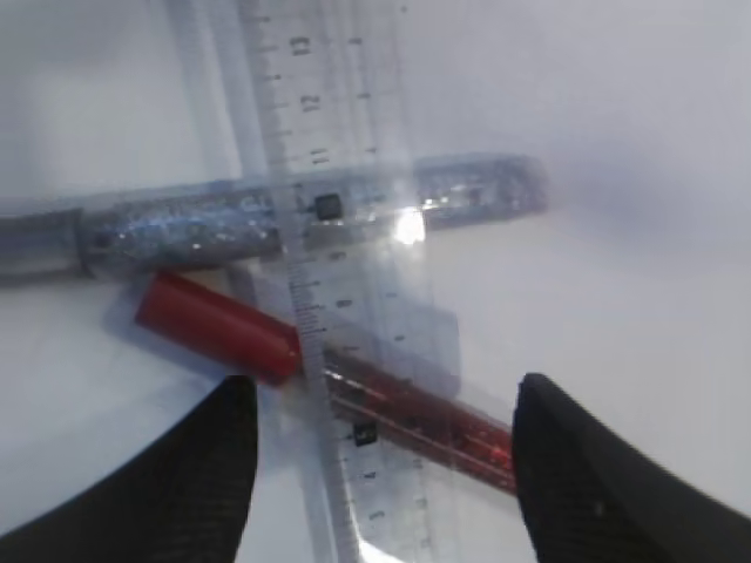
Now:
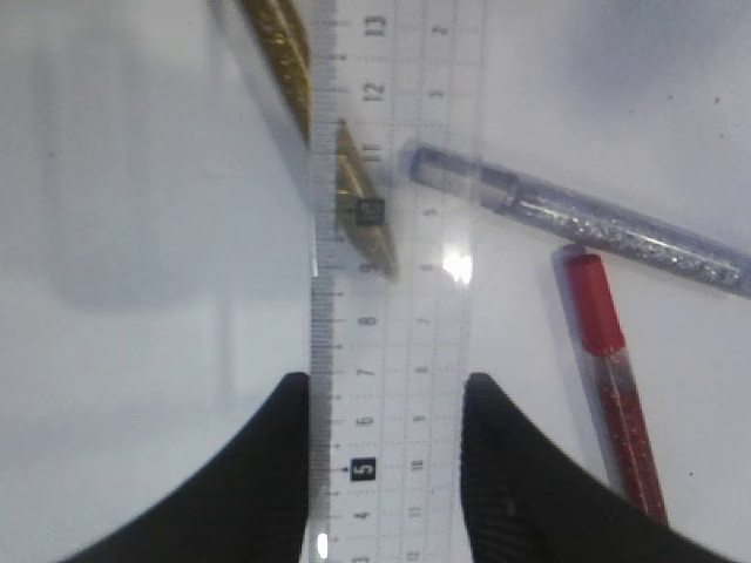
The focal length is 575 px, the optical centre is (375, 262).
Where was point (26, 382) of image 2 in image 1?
out of view
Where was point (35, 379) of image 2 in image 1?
out of view
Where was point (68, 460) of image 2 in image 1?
out of view
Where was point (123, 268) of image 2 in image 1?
out of view
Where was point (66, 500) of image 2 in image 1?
out of view
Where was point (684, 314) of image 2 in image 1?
[466, 263]
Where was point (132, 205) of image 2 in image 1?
out of view
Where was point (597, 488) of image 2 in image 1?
on the gripper
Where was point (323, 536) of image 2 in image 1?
out of view
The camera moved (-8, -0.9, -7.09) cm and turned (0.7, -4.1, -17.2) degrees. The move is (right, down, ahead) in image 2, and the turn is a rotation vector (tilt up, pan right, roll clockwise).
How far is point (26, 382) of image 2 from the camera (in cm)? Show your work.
Match in image 1: out of view, so can't triangulate
Depth ≈ 18.9 cm
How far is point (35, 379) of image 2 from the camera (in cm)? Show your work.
Match in image 1: out of view, so can't triangulate
Depth ≈ 18.9 cm
